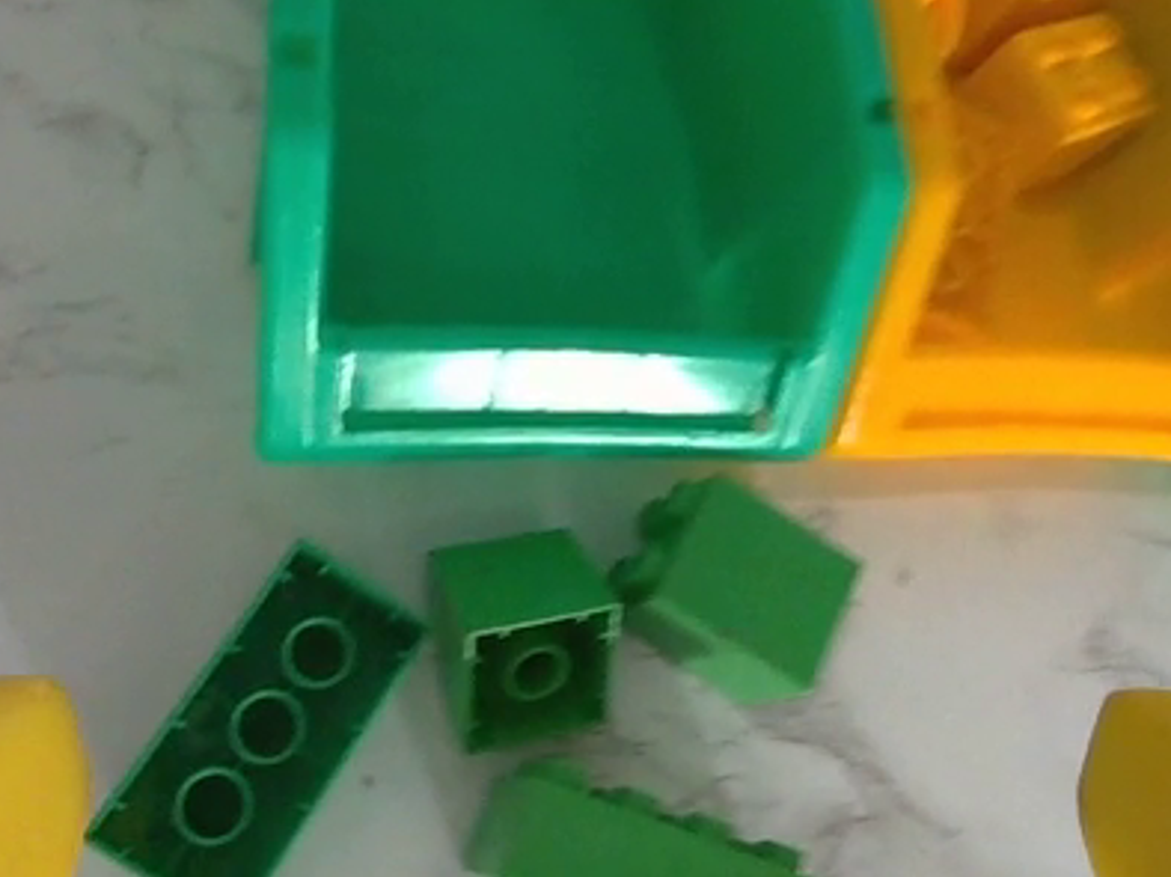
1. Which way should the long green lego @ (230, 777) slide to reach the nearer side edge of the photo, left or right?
Left
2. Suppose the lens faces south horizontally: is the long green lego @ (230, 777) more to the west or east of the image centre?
East
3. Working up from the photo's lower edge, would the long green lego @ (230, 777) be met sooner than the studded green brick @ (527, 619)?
Yes
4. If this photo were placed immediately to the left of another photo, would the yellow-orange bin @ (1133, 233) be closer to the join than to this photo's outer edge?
Yes
